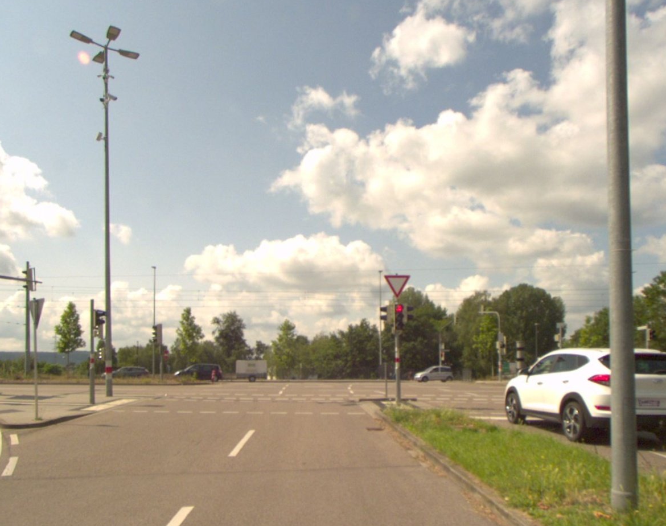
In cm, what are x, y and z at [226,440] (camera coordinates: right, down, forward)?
(-220, 360, 993)

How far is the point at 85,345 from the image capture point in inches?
2117

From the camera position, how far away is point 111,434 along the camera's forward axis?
430 inches

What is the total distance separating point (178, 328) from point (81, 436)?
47.8 metres

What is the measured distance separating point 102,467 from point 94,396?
14.4 m

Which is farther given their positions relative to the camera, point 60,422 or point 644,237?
point 60,422

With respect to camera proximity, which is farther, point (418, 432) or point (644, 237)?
point (418, 432)

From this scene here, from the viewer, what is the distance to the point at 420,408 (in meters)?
11.8

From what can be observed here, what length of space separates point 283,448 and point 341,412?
10.7ft

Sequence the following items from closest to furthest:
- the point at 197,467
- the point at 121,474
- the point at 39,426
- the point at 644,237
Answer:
the point at 644,237, the point at 121,474, the point at 197,467, the point at 39,426

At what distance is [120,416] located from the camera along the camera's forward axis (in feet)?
45.8

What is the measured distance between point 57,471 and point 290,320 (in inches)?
2017

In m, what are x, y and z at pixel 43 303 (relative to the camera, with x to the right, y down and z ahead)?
(-7.11, 1.00, 12.37)

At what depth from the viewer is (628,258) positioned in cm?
448

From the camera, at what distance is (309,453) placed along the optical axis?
8.84 metres

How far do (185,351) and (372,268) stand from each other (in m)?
44.9

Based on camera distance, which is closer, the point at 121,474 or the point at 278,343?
the point at 121,474

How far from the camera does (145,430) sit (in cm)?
1149

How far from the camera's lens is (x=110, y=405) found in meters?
16.8

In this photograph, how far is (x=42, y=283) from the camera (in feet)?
86.1

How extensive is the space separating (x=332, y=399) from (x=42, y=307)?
8217mm

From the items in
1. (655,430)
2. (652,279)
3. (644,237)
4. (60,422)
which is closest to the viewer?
(644,237)

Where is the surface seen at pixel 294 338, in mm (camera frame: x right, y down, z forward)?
(-4607, 8633, 57706)
